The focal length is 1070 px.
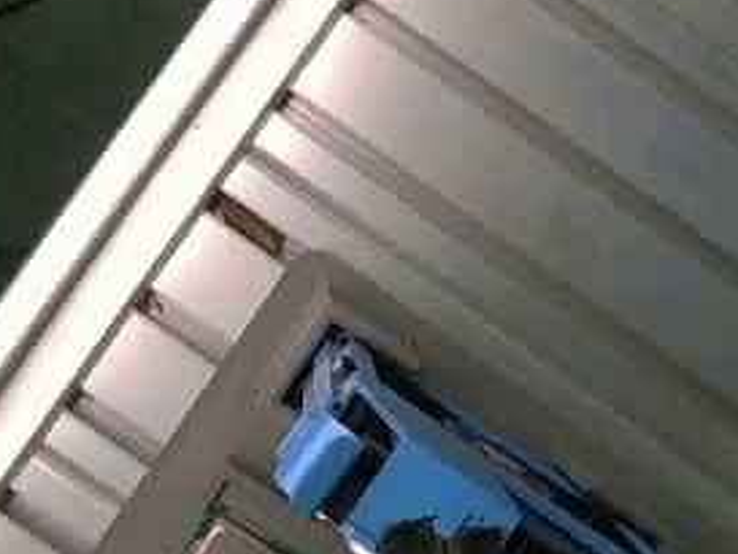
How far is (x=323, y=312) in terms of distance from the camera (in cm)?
33.4

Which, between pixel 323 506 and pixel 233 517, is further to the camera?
pixel 233 517

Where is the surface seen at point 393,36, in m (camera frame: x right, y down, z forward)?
(0.008, -0.080, 0.351)

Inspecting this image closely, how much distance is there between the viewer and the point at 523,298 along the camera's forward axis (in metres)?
0.356

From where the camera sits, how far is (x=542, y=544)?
0.204 meters

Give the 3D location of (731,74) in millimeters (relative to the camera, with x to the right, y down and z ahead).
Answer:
(121, -68, 354)

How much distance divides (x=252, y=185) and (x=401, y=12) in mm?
75

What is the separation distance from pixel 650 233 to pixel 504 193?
1.99 inches

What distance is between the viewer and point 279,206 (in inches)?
13.81

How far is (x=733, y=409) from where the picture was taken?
1.188 ft

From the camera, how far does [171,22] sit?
3.754ft

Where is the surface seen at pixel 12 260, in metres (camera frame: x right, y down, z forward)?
(-0.386, -0.019, 1.155)

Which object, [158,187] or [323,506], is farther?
[158,187]

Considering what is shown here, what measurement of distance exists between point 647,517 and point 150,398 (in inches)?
6.55

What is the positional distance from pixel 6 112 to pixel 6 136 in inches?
1.04

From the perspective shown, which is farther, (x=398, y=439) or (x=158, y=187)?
(x=158, y=187)

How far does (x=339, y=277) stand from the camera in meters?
0.347

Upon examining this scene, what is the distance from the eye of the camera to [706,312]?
35.9 cm

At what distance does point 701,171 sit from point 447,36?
0.096 meters

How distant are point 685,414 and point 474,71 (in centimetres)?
13.4

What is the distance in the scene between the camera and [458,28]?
34.9 centimetres
